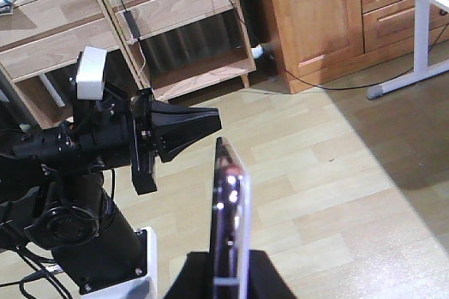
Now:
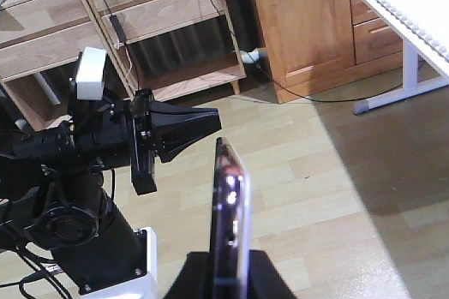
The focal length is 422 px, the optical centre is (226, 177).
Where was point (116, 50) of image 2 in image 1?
[130, 47]
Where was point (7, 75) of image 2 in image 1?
[18, 75]
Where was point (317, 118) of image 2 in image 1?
[332, 105]
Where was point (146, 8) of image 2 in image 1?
[160, 3]
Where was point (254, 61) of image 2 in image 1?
[258, 56]
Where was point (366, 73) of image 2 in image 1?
[374, 60]
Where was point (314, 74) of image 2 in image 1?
[326, 63]
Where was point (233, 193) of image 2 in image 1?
moved
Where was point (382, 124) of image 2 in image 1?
[398, 107]
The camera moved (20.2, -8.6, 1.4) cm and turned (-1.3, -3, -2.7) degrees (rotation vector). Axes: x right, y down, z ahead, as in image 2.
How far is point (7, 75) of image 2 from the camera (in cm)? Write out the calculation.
In image 1: (18, 75)
Lens distortion: small
Corrected for the turn = (18, 75) rotated by (1.3, 3, 2.7) degrees = (49, 58)
Parallax in x = 49 - 7 = 42 px
Pixels from centre = 49 - 226 = -177 px
Depth = (focal length × move right - pixels from centre × move ahead) / parallax = (422 × 20.2 - (-177) × 1.4) / 42 = (8524.4 - (-247.8)) / 42 = 8772.2 / 42 = 208.9 cm
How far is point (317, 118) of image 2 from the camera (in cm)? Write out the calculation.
In image 1: (332, 105)
Lens distortion: small
Corrected for the turn = (332, 105) rotated by (1.3, 3, 2.7) degrees = (360, 100)
Parallax in x = 360 - 317 = 43 px
Pixels from centre = 360 - 226 = 134 px
Depth = (focal length × move right - pixels from centre × move ahead) / parallax = (422 × 20.2 - 134 × 1.4) / 43 = (8524.4 - 187.6) / 43 = 8336.8 / 43 = 193.9 cm
